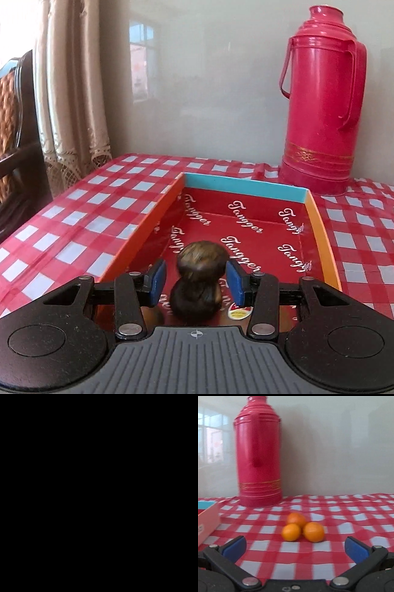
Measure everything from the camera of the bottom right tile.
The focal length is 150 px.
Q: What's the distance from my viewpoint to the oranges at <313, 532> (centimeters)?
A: ~26.6 cm
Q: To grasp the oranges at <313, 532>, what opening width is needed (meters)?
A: ~0.040 m
